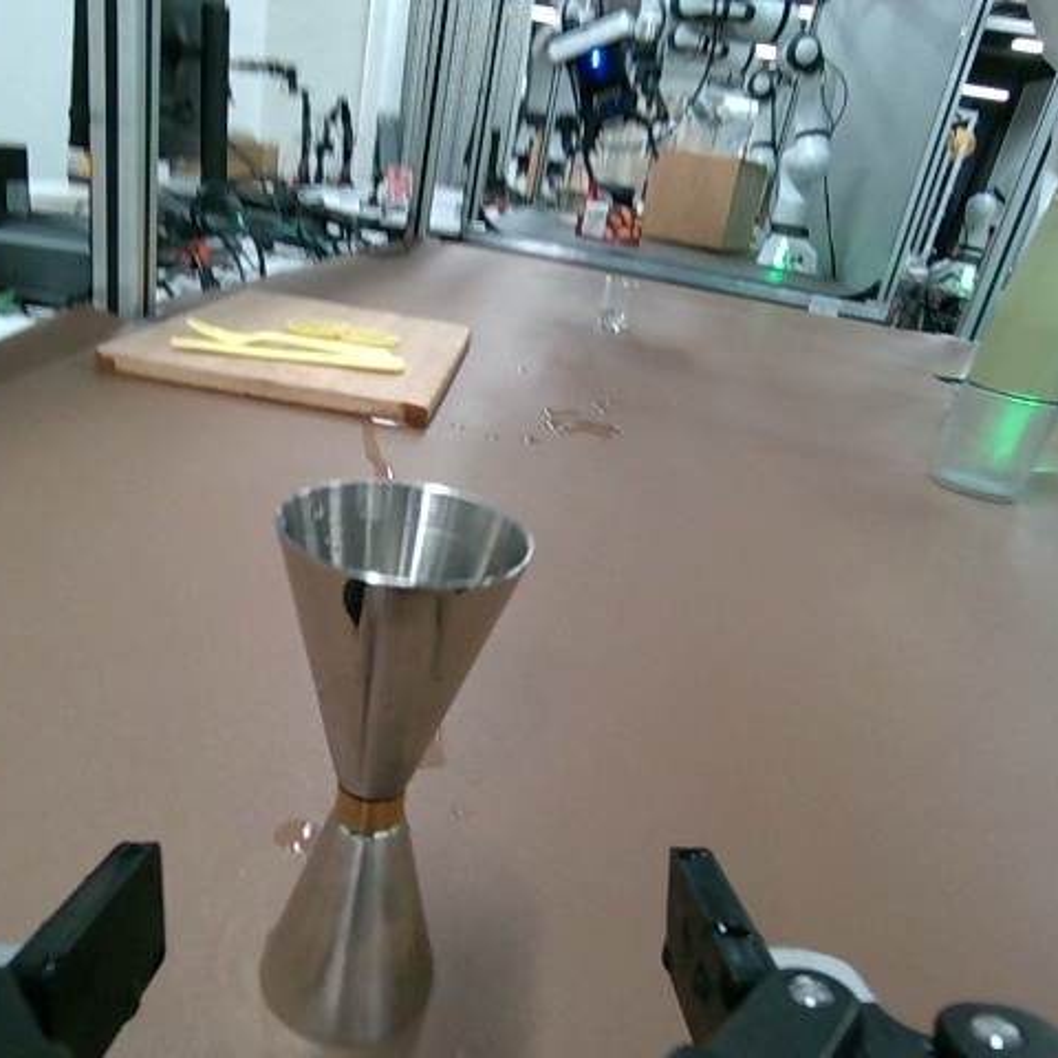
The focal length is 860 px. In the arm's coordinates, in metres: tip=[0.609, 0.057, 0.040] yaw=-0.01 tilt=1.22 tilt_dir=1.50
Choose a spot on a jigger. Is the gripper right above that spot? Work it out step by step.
Jigger: at (329, 968)
Spot straight below the gripper: (394, 1036)
Offset right in the picture ≈ -0.016 m
Offset up in the picture ≈ 0.010 m
Picture right, in the arm's axes = (cos(yaw), sin(yaw)) = (cos(-0.01), sin(-0.01)) = (1.000, -0.010)
Picture up, in the arm's axes = (-sin(yaw), cos(yaw)) = (0.010, 1.000)
Move = offset right · picture right + offset up · picture up = -0.016 · (1.000, -0.010) + 0.010 · (0.010, 1.000) = (-0.016, 0.010) m
Target = tip + move = (0.609, 0.057) + (-0.016, 0.010) = (0.593, 0.067) m
Distance to move = √((-0.016)² + 0.010²) = 0.019 m
Lined up (within 0.02 m)? 0.019 < 0.02, so yes
